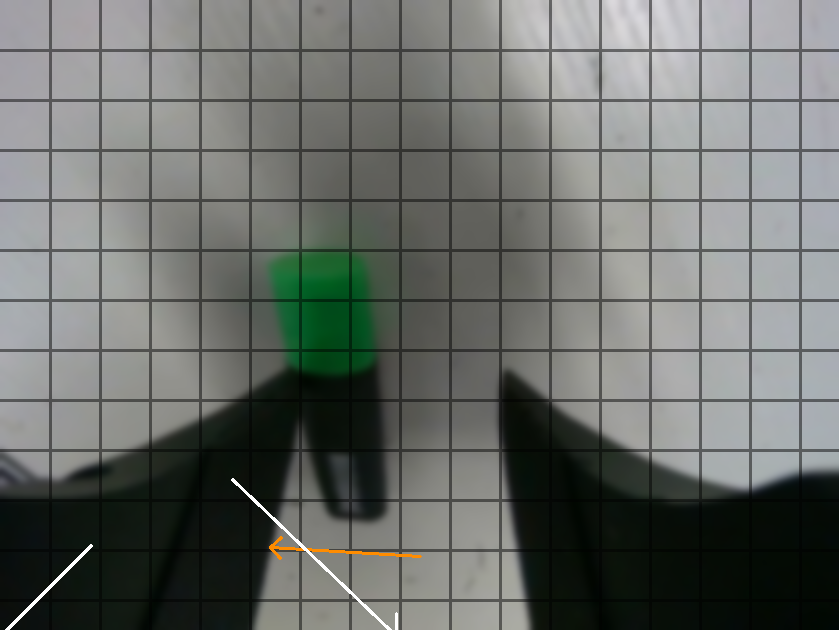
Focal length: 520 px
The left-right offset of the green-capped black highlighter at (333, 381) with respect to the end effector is 1.9 centimeters left.
